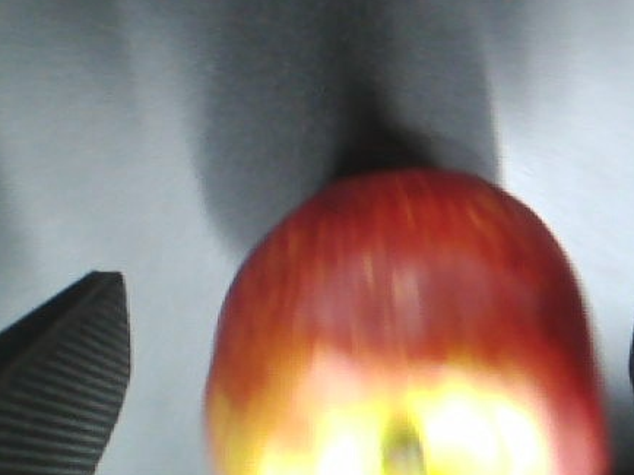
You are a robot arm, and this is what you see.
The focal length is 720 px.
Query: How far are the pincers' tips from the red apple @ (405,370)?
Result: 19 millimeters
